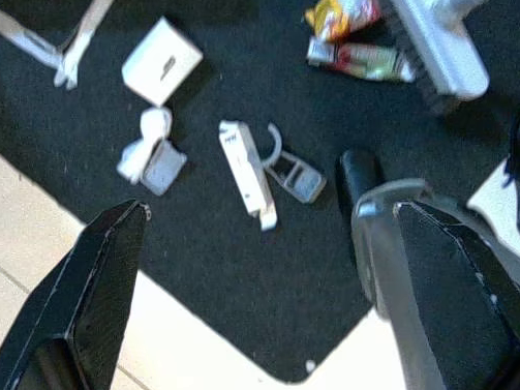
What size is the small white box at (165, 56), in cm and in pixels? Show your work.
Actual span ≈ 10.4 cm
Edge pixels: (135, 92), (183, 36)
Span in pixels = √((183 − 135)² + (92 − 36)²) = 74 px
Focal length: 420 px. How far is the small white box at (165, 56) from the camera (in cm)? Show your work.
Distance from the camera = focal length × actual span / span in pixels = 420 × 10.4 / 74 = 59.0 cm
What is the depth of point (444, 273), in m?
0.088
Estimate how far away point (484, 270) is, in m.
0.076
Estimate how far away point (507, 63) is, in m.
0.589
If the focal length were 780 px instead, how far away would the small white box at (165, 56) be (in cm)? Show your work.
Distance from the camera = focal length × actual span / span in pixels = 780 × 10.4 / 74 = 109.6 cm
